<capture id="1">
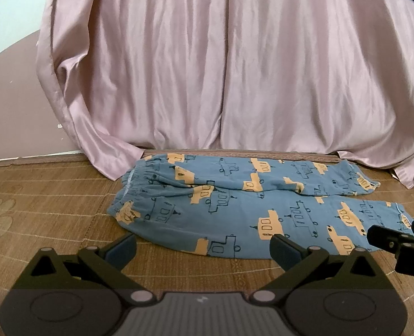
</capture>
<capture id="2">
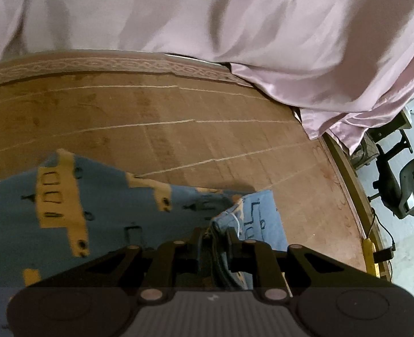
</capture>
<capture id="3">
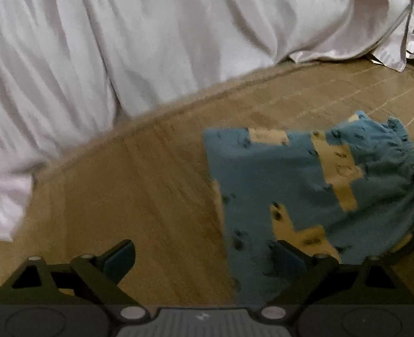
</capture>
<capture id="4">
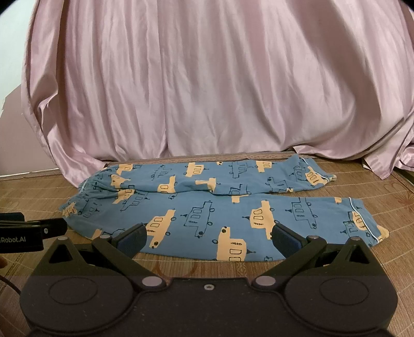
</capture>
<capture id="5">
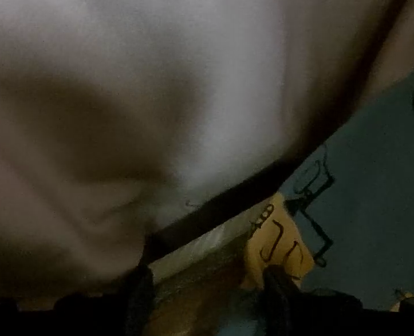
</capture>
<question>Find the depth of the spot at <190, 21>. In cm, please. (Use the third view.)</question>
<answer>40.3</answer>
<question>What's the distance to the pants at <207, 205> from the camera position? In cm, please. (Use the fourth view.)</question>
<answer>37.2</answer>
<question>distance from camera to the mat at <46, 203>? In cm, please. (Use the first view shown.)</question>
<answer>32.6</answer>
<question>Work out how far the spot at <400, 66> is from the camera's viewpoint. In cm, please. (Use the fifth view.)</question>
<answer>20.9</answer>
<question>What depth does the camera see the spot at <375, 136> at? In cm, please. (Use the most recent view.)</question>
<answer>18.7</answer>
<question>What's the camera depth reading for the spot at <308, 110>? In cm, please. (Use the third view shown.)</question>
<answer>34.8</answer>
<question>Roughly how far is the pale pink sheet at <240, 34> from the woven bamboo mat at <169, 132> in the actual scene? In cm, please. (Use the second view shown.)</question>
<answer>24.8</answer>
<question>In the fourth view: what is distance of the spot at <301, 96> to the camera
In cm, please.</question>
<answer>49.2</answer>
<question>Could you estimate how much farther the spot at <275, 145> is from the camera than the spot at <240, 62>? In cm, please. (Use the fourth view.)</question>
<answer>11.7</answer>
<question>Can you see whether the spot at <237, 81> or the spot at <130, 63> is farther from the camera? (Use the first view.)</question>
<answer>spot at <237, 81></answer>
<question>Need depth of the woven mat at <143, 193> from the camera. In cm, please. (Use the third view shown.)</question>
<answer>28.1</answer>
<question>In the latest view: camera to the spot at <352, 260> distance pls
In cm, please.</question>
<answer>16.8</answer>
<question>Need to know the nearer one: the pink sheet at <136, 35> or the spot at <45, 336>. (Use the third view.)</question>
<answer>spot at <45, 336></answer>
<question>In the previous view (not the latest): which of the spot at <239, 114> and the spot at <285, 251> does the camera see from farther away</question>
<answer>spot at <239, 114></answer>
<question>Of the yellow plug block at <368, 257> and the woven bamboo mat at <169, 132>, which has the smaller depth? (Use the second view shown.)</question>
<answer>woven bamboo mat</answer>
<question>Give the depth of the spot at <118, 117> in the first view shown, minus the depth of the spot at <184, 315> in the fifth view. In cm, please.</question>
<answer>34.0</answer>
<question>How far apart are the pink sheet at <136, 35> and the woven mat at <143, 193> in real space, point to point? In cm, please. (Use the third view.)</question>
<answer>28.6</answer>
